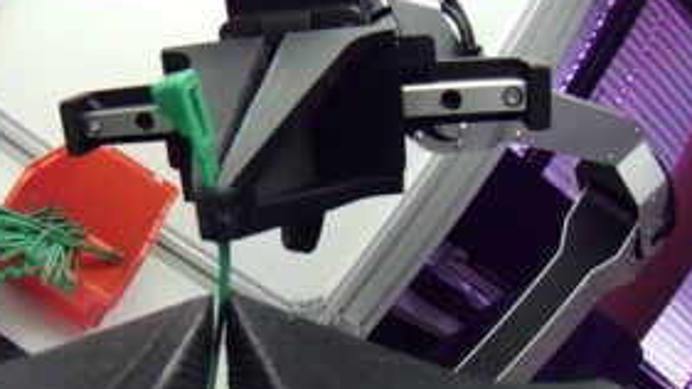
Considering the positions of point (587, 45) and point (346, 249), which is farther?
point (587, 45)

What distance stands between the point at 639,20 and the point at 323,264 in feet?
8.050

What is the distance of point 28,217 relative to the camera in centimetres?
47.2

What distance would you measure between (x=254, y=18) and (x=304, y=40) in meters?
0.036

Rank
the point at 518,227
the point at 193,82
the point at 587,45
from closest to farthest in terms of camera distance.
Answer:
the point at 193,82, the point at 518,227, the point at 587,45

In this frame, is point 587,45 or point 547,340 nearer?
point 547,340

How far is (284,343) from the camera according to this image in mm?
71

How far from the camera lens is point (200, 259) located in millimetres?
783

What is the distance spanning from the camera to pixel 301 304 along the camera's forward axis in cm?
83.5

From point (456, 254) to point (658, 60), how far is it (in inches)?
64.74

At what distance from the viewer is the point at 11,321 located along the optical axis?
0.443 m

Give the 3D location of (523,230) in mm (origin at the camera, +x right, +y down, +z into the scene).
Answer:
(633, 130, 1913)

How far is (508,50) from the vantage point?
2.486 feet

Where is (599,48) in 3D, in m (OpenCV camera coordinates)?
(1.274, -0.673, 2.483)

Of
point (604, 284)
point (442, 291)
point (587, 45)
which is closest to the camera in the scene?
point (604, 284)

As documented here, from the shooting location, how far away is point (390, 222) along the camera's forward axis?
803 millimetres

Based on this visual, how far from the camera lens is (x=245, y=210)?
3.97 inches

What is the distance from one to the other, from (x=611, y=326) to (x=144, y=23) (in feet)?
3.389

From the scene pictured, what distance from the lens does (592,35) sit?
100.37 inches

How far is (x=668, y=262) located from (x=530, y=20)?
71.33 inches

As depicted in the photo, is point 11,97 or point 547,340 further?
point 11,97

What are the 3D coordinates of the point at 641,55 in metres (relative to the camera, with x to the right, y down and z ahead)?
(1.551, -0.657, 2.525)

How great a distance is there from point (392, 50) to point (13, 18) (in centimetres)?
76.9
